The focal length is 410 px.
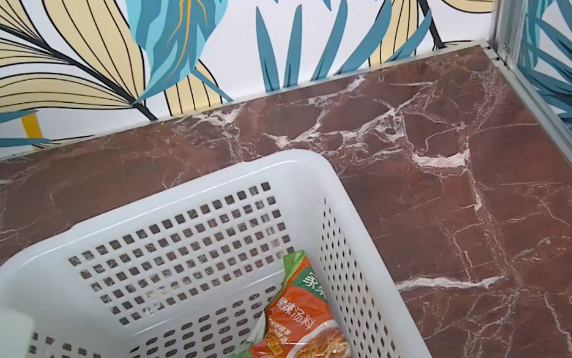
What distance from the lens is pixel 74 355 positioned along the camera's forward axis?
358 millimetres

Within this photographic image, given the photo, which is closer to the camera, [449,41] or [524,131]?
[524,131]

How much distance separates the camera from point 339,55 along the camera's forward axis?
62.2 cm

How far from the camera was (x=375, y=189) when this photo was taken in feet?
1.48

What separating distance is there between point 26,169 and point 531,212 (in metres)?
0.62

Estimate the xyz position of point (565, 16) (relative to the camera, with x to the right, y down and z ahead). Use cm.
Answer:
(34.4, -18.7, 47.1)

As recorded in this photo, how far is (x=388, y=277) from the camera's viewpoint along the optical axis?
25.6 cm

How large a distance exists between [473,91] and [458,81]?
28 mm

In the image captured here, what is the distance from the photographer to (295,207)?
36.9 cm

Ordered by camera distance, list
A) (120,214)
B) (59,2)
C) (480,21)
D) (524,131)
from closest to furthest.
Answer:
(120,214) → (524,131) → (59,2) → (480,21)

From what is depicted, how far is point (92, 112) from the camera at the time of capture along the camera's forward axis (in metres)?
0.65

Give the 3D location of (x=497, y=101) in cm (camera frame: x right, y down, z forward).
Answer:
(26.9, -9.2, 49.3)

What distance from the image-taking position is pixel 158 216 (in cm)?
35.4

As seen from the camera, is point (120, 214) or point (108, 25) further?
point (108, 25)

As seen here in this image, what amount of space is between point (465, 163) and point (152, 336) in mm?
357

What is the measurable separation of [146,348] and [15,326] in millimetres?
225

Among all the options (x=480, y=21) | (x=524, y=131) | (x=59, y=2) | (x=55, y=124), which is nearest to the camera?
(x=524, y=131)

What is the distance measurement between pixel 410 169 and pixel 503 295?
172 millimetres

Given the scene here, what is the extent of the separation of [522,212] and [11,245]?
1.835 ft

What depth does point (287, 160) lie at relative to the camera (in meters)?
0.35

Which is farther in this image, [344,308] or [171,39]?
[171,39]

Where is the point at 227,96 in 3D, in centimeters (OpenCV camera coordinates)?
(-7.6, -10.9, 64.9)

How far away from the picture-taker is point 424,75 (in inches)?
22.09
